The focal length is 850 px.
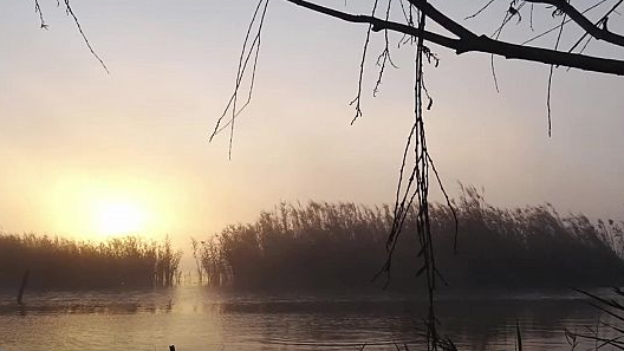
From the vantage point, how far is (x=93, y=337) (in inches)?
503

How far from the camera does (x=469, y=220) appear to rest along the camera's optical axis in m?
14.9

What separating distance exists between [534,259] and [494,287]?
3.50ft

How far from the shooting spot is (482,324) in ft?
48.8

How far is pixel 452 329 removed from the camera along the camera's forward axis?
1446 centimetres

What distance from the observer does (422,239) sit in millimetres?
1598

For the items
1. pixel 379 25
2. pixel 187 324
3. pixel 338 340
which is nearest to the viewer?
pixel 379 25

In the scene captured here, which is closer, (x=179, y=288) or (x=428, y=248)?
(x=428, y=248)

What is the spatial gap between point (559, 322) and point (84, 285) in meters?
11.1

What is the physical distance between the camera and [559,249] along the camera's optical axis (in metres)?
18.7

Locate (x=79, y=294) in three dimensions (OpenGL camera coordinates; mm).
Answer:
(-5409, -2780, -19561)

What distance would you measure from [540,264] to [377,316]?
4.64 metres

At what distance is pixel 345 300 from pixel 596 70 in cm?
1686

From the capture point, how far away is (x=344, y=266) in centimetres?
1902

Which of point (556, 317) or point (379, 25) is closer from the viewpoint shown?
point (379, 25)

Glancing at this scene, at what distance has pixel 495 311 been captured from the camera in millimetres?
17086

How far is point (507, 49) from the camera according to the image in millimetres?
1560

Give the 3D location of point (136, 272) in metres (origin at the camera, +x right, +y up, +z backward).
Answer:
(-4.20, -2.32, -20.13)

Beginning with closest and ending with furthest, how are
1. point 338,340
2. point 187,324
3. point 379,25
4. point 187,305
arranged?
point 379,25 < point 338,340 < point 187,324 < point 187,305

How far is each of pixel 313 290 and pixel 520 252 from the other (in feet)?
15.2

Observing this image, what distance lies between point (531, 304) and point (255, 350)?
345 inches

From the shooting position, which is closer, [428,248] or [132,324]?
[428,248]

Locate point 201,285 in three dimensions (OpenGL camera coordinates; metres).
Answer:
(-2.63, -2.61, -20.06)
